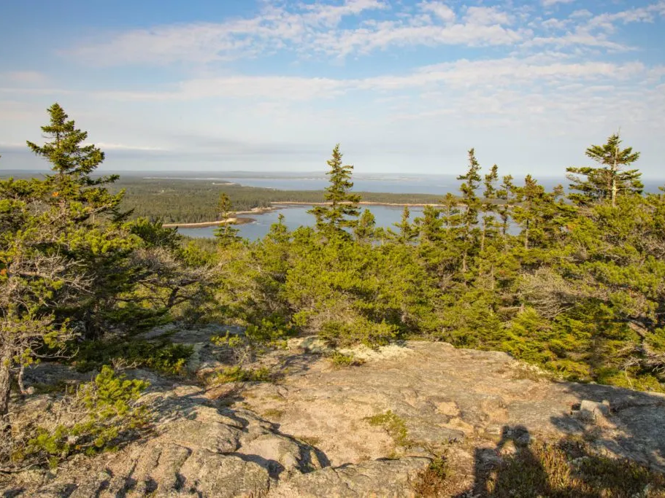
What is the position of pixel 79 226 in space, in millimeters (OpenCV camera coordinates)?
(-8187, -729, 12687)

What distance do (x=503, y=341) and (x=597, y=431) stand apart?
1193cm

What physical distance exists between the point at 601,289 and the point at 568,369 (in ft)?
12.8

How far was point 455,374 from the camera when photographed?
16.1 m

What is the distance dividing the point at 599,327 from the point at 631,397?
690cm

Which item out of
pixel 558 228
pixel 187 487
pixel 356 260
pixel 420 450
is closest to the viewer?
pixel 187 487

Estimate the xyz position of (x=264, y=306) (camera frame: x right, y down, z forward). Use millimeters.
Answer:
(-3832, 3273, 21879)

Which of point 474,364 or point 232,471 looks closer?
point 232,471

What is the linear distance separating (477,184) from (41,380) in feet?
111

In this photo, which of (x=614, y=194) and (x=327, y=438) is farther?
(x=614, y=194)

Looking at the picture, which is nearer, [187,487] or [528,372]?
[187,487]

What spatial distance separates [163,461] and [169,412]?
2514 mm

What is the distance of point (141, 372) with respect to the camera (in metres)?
14.5

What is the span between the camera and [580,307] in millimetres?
18923

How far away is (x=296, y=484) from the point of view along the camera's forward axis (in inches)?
315

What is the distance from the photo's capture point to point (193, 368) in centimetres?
1636

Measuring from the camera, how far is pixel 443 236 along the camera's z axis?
3691cm

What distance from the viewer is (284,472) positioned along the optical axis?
8550 millimetres

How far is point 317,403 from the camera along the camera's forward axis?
12.8m

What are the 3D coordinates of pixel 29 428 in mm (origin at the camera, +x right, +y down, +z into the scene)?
(-7086, 4208, 9180)

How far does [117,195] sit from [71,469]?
1727cm

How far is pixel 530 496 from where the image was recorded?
7.98 m

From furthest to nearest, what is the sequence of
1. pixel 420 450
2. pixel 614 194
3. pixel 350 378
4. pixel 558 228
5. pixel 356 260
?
pixel 558 228, pixel 614 194, pixel 356 260, pixel 350 378, pixel 420 450
